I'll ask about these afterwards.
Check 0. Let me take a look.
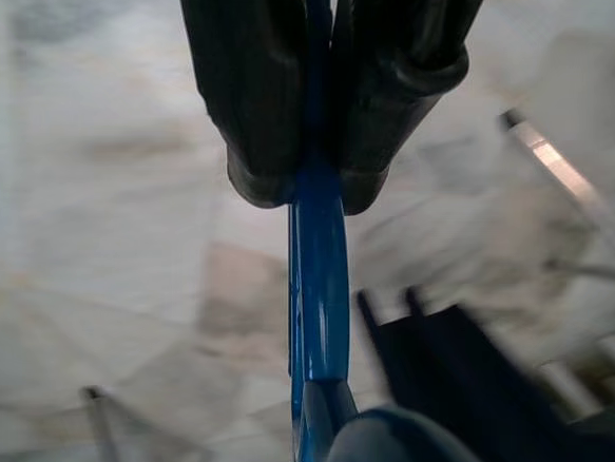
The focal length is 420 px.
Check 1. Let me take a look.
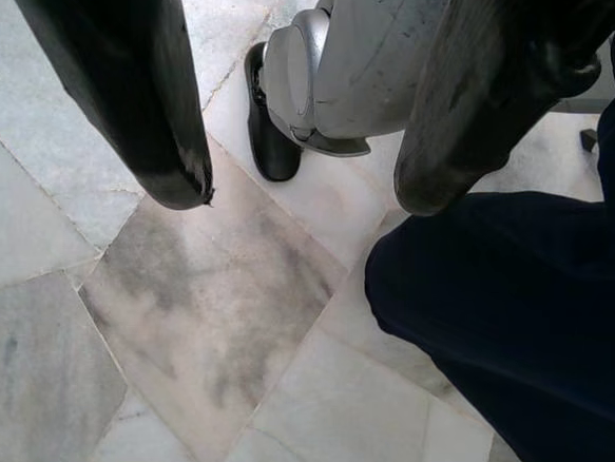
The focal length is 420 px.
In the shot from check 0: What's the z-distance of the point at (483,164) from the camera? 0.863 m
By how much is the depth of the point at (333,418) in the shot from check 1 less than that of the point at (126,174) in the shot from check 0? 0.104 m
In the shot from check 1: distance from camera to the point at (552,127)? 0.684 m
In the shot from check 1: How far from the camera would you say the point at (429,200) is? 0.096 m
